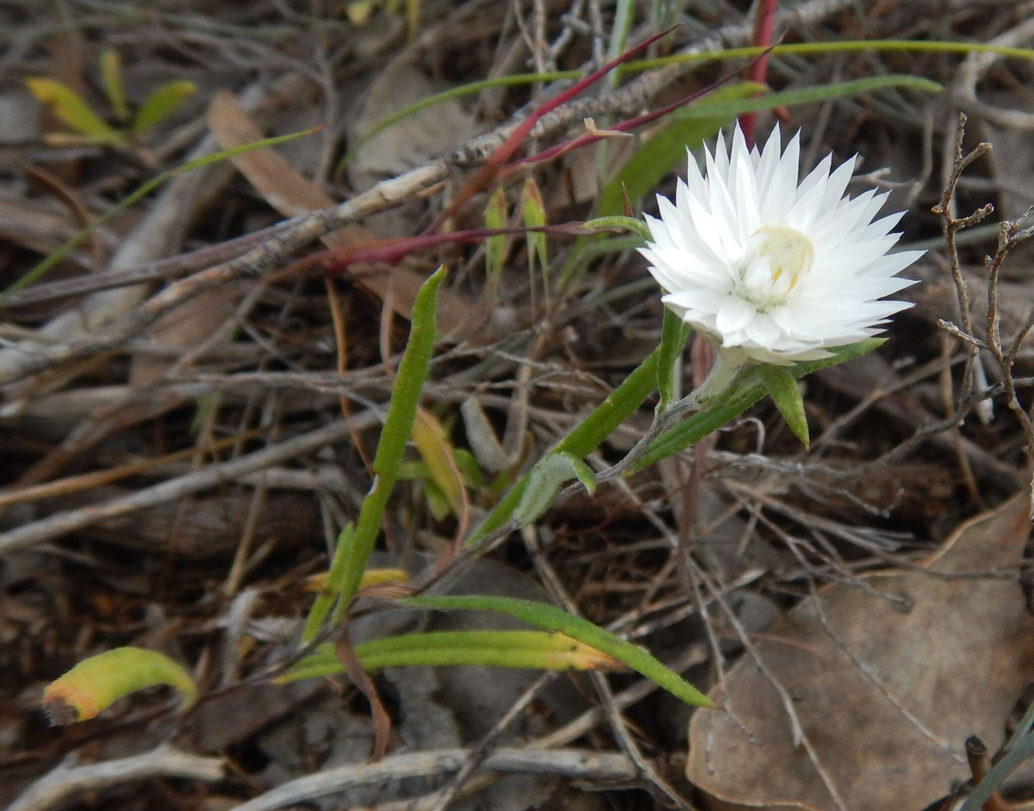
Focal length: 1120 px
the yellowing green leaf at (462, 653) length estimate: 4.1 cm
more distant: the flower bud center disc or the yellowing green leaf at (462, 653): The yellowing green leaf
true distance the yellowing green leaf at (462, 653) to the white petal at (768, 161): 6.7 cm
the white everlasting flower est. width: 2.8 cm
the white everlasting flower at (774, 255)–the flower bud center disc at (774, 264) distance: 0.1 cm
the yellowing green leaf at (462, 653) span across: 0.4 cm
